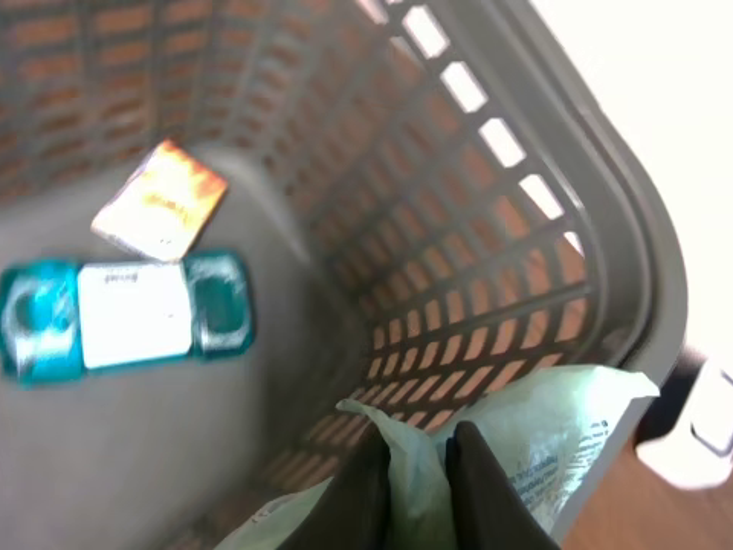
The actual distance between the teal mouthwash bottle at (x=80, y=320) and the small orange tissue packet at (x=151, y=220) is close to 3 in.
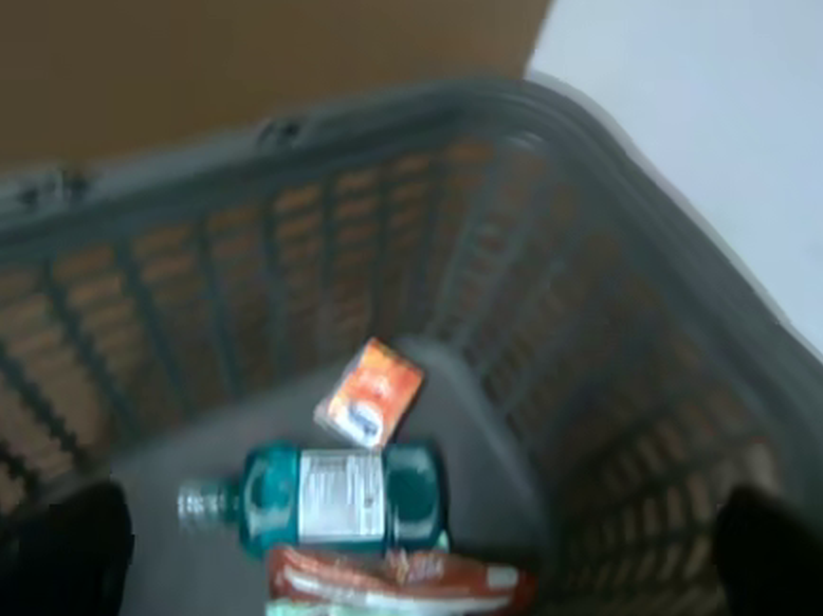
The actual distance between the small orange tissue packet at (x=361, y=412) and the blue mouthwash bottle at (x=327, y=499) is close to 3 in.
